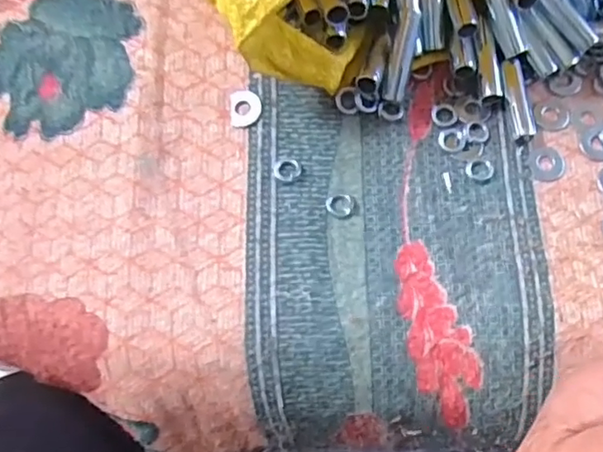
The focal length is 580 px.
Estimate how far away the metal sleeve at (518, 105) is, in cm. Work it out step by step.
Endpoints: (507, 59), (525, 141)
Actual span ≈ 4.2 cm
Apparent span = √((525 − 507)² + (141 − 59)²) = 84 px
Distance from the camera = focal length × actual span ÷ apparent span = 580 × 4.2 ÷ 84 = 29.0 cm
